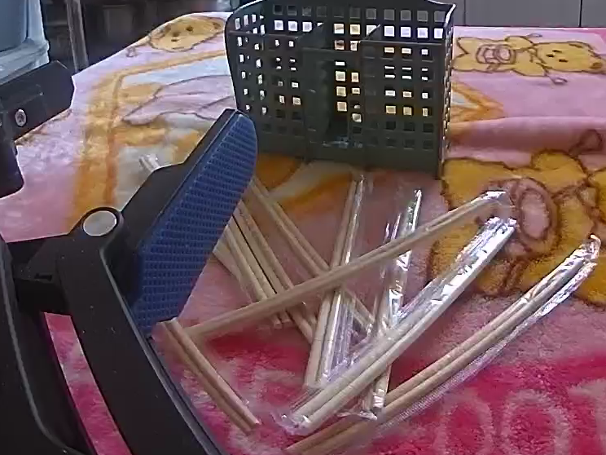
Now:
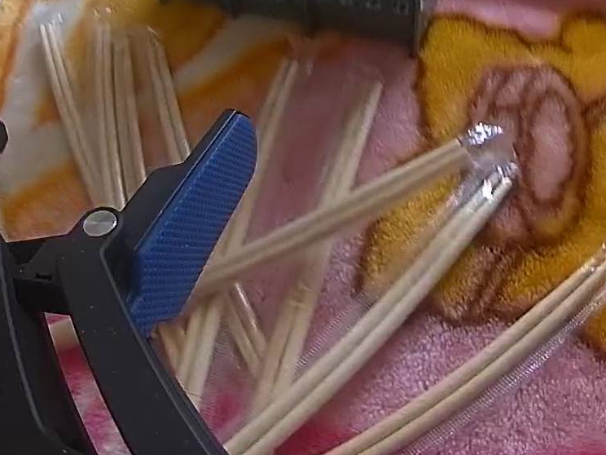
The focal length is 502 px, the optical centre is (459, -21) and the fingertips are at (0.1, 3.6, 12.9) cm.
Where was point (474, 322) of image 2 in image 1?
[505, 295]
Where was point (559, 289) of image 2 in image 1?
[553, 272]
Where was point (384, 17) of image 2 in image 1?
[418, 153]
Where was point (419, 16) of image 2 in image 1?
[440, 153]
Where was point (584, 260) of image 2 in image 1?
[566, 261]
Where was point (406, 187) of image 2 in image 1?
[451, 223]
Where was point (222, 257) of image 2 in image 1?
[332, 272]
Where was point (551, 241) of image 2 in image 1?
[544, 255]
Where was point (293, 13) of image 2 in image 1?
[352, 157]
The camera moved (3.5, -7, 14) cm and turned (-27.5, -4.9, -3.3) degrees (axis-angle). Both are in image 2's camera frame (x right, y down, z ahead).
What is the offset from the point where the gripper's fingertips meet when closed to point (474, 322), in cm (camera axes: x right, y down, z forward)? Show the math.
Match in image 1: (505, 295)
Lens distortion: large, but it has little effect on this depth
With the camera's turn undone = (505, 295) rotated by (27.5, 4.9, 3.3) degrees = (530, 24)
Parallax in y = 24 − 322 = -298 px
Pixels from centre = 24 − (-21) = 45 px
Depth = (focal length × move down − pixels from centre × move ahead) ÷ parallax = (502 × (-7) − 45 × 14) ÷ (-298) = (-3514 − 630) ÷ (-298) = -4144 ÷ (-298) = 13.9 cm
Right of the camera ≈ 0.5 cm
Down from the camera ≈ 11.5 cm
From the fingertips = (right, down, depth) − fingertips = (0.5, 11.5, 13.9) − (0.1, 3.6, 12.9) = (0.4, 7.9, 1.0) cm
Is that point where the fingertips would close? no
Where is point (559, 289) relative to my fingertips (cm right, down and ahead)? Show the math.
Match in image 1: (553, 272)
Lens distortion: large, but it has little effect on this depth
With the camera's turn undone = (553, 272) rotated by (27.5, 4.9, 3.3) degrees = (574, 11)
Parallax in y = 11 − 289 = -278 px
Pixels from centre = 11 − (-21) = 32 px
Depth = (focal length × move down − pixels from centre × move ahead) ÷ parallax = (502 × (-7) − 32 × 14) ÷ (-278) = (-3514 − 448) ÷ (-278) = -3962 ÷ (-278) = 14.3 cm
Right of the camera ≈ 3.3 cm
Down from the camera ≈ 10.4 cm
From the fingertips = (right, down, depth) − fingertips = (3.3, 10.4, 14.3) − (0.1, 3.6, 12.9) = (3.2, 6.8, 1.4) cm
Is that point where the fingertips would close? no
